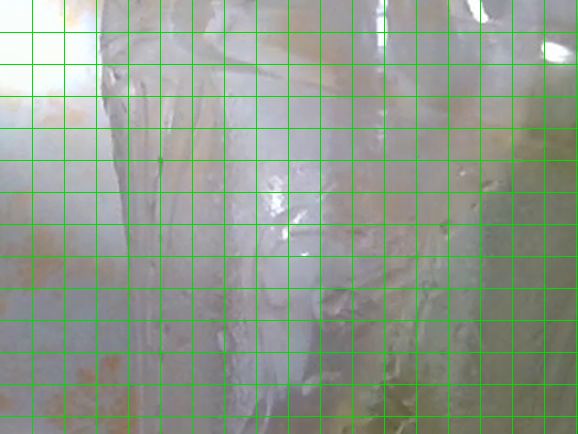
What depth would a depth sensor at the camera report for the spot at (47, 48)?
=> Around 37.6 centimeters.
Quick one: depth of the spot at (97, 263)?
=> Around 38.0 centimeters.
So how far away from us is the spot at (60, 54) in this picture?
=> Around 37.9 centimeters.
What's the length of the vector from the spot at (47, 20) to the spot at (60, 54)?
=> Around 1.7 centimeters.
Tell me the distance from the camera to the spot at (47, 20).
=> Around 37.7 centimeters.
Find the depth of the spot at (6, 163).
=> Around 36.4 centimeters.
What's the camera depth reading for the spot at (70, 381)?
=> Around 37.0 centimeters.
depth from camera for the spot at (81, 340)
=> Around 37.4 centimeters.
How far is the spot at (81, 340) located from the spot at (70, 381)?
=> Around 2.0 centimeters.
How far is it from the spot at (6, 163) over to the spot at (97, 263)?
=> Around 6.4 centimeters.
